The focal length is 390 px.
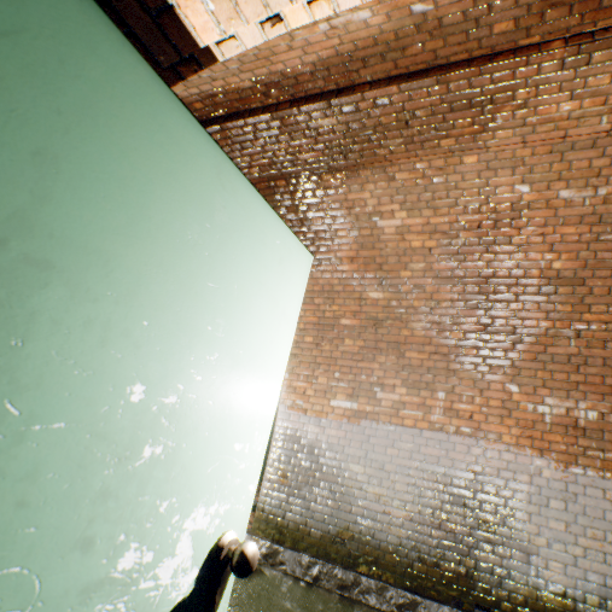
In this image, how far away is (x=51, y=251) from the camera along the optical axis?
2.26ft

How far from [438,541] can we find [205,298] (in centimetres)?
425

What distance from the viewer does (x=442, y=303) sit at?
4.62 m

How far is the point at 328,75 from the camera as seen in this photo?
3.31m

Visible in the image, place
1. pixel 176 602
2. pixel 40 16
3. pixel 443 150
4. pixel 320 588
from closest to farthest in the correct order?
pixel 40 16, pixel 176 602, pixel 443 150, pixel 320 588

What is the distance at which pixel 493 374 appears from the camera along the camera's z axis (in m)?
4.31

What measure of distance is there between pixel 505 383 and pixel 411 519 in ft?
6.11

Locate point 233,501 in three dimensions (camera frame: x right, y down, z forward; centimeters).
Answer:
(-21, 57, 111)

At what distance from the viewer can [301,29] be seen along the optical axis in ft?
9.23

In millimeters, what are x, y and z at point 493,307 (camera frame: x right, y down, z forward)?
(2173, 18, 4341)

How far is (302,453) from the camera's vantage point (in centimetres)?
505

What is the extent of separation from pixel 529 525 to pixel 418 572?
1.25 m

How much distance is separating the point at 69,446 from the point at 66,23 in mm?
738

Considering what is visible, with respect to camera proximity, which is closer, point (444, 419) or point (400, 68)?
point (400, 68)

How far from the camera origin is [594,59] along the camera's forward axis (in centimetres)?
258

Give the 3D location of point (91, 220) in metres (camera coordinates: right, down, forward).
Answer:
(-0.39, -0.16, 0.75)

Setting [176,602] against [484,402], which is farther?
[484,402]

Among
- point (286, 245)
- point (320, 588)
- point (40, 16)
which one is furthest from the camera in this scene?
point (320, 588)

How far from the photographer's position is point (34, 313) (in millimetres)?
668

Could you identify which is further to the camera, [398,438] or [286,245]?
[398,438]

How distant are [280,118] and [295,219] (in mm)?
1505

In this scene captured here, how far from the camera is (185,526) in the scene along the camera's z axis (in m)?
0.96

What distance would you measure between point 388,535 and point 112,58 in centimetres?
478
